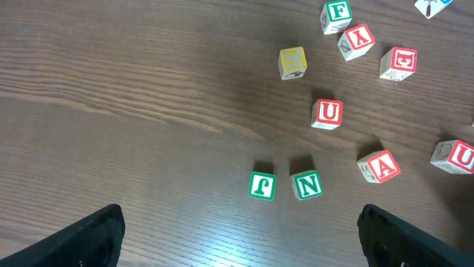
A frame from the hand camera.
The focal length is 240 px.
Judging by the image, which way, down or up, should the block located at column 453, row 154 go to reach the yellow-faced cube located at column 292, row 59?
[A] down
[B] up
B
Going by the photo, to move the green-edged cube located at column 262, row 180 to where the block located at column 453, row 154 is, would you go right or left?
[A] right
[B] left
A
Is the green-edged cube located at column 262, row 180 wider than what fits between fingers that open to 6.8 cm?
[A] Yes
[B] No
B
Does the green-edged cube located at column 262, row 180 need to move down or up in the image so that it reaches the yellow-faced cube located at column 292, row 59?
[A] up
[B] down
A
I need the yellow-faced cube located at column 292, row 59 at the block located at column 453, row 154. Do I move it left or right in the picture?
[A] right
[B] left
A
